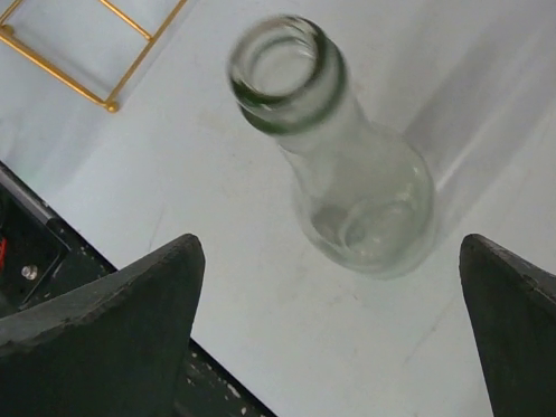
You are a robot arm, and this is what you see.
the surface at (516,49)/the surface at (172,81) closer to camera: The surface at (516,49).
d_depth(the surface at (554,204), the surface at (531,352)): 270 mm.
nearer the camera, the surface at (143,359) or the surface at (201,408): The surface at (143,359).
